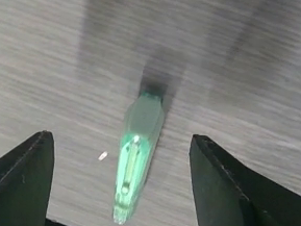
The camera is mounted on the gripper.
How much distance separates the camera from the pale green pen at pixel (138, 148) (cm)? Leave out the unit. 15.4
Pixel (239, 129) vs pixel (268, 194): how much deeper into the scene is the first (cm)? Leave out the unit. 8.1
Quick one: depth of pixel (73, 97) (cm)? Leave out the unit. 18.0
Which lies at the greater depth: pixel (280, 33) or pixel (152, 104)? pixel (152, 104)
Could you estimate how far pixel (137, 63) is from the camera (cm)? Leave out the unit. 15.7
